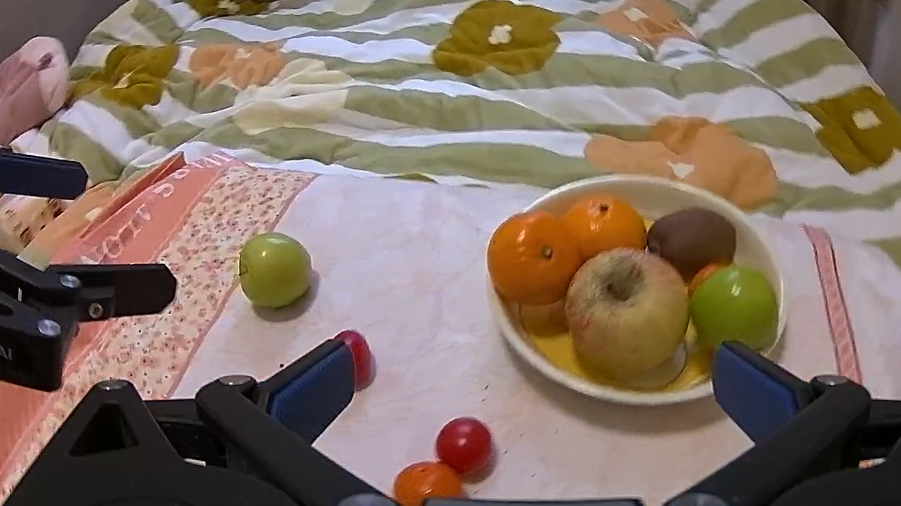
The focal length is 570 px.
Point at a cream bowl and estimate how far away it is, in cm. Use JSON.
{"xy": [749, 249], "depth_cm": 38.8}
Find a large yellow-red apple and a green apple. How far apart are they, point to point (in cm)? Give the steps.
Large yellow-red apple: at (628, 315), depth ≈ 29.9 cm
Green apple: at (732, 308), depth ≈ 29.8 cm
Gap in the image plane ≈ 5.9 cm
Depth gap = 29.9 − 29.8 = 0.1 cm
Straight-line distance = √(gap in the image plane² + depth gap²) = √(5.9² + 0.1²) = 5.9 cm
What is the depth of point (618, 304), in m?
0.306
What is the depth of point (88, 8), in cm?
107.8
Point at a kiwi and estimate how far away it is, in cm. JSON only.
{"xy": [693, 237], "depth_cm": 37.8}
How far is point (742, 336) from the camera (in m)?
0.296
